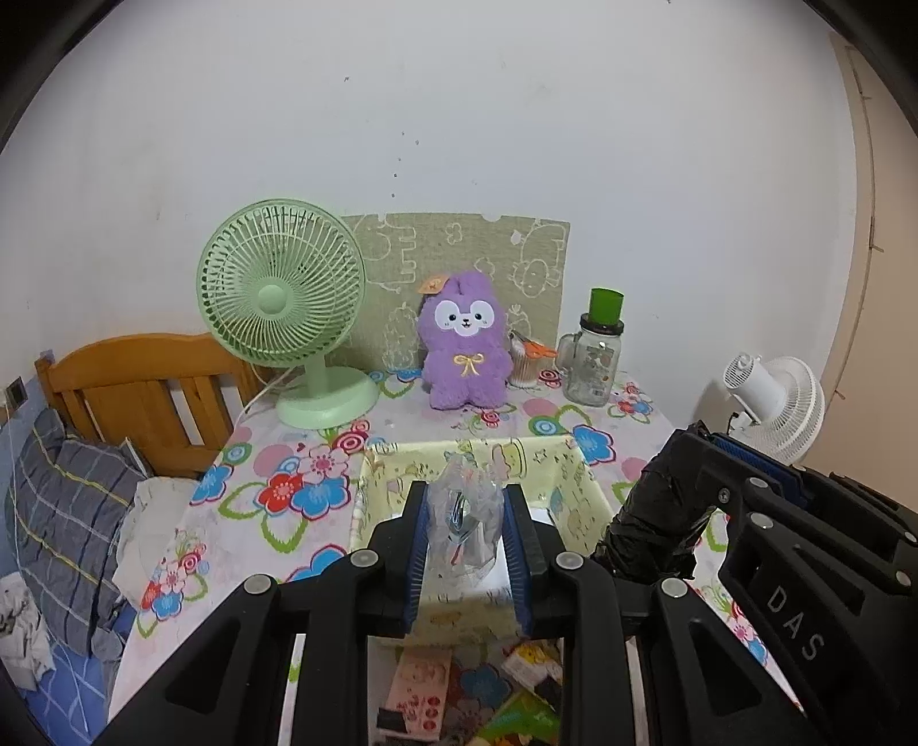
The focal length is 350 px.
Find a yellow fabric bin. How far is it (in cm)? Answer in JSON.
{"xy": [568, 477], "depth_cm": 31.8}
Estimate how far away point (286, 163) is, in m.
0.442
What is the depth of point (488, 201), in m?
0.523
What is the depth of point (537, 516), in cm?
35.8
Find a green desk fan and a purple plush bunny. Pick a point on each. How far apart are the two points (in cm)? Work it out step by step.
Green desk fan: at (287, 304), depth ≈ 35.6 cm
Purple plush bunny: at (465, 345), depth ≈ 52.4 cm
Gap across the image ≈ 20.5 cm
Depth gap = 52.4 − 35.6 = 16.8 cm
Total distance = √(gap across the image² + depth gap²) = √(20.5² + 16.8²) = 26.5 cm
